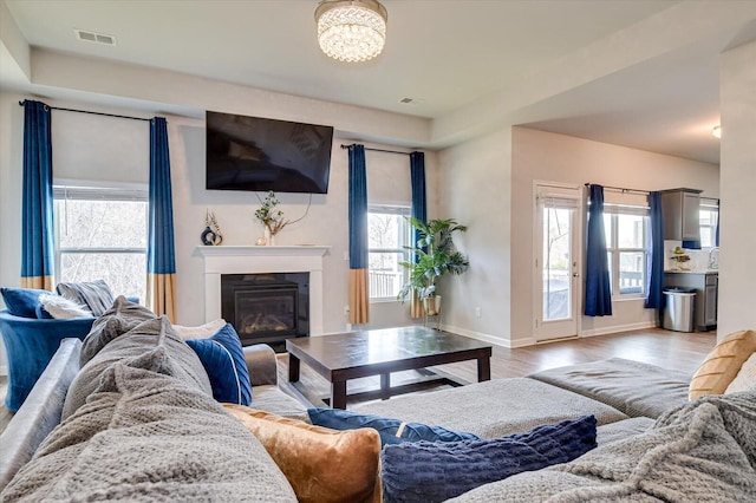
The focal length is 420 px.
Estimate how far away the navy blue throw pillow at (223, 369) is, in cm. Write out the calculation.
Edges: (211, 335), (247, 406)
Real size ≈ 30.2 cm
Apparent size = √((247 − 211)² + (406 − 335)²) = 80 px
Distance from the camera = focal length × real size / apparent size = 420 × 30.2 / 80 = 158.6 cm
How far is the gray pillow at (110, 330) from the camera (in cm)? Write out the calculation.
Edges: (80, 366), (155, 315)
Real size ≈ 28.8 cm
Apparent size = √((155 − 80)² + (366 − 315)²) = 91 px
Distance from the camera = focal length × real size / apparent size = 420 × 28.8 / 91 = 132.9 cm
